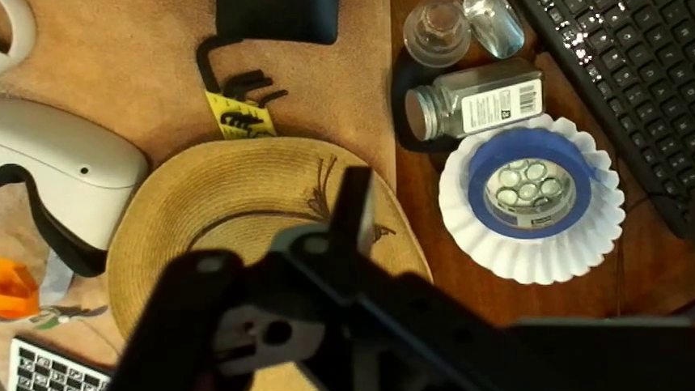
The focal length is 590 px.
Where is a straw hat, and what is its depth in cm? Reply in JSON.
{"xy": [243, 163], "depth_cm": 53.0}
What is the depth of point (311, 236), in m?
0.12
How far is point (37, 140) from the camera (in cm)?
51.3
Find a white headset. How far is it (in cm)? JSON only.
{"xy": [48, 142], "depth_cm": 51.6}
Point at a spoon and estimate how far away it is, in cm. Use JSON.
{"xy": [493, 21], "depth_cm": 47.7}
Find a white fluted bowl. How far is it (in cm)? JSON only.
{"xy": [531, 264], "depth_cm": 55.3}
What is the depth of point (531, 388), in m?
0.07
